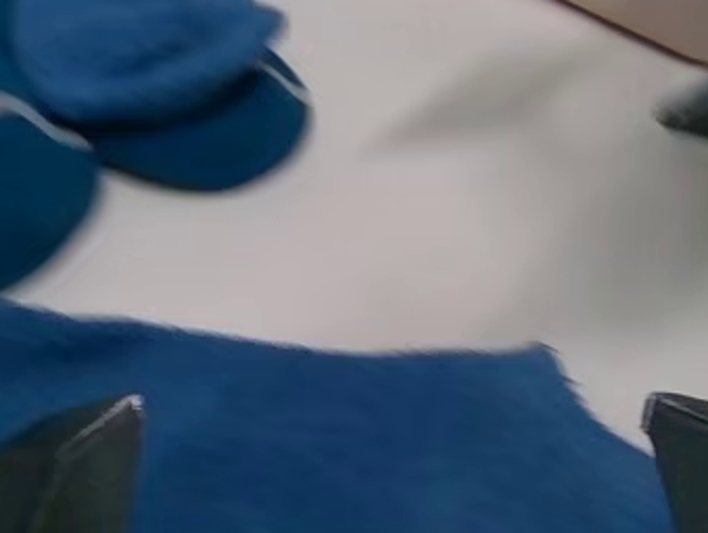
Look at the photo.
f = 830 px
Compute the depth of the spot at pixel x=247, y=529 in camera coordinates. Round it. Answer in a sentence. From the viewpoint of this photo, the spot at pixel x=247, y=529 is 14 cm away.
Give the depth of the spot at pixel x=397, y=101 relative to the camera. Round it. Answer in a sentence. From the viewpoint of this photo, the spot at pixel x=397, y=101 is 28 cm away.
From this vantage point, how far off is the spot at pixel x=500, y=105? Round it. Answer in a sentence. Looking through the camera, the spot at pixel x=500, y=105 is about 29 cm away.
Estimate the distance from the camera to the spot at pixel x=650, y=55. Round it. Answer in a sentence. From where the picture was taken, the spot at pixel x=650, y=55 is about 35 cm away.
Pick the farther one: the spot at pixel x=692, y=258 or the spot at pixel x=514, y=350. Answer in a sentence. Of the spot at pixel x=692, y=258 and the spot at pixel x=514, y=350, the one farther from the camera is the spot at pixel x=692, y=258.
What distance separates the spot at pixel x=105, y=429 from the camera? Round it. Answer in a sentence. The spot at pixel x=105, y=429 lies at roughly 9 cm from the camera.
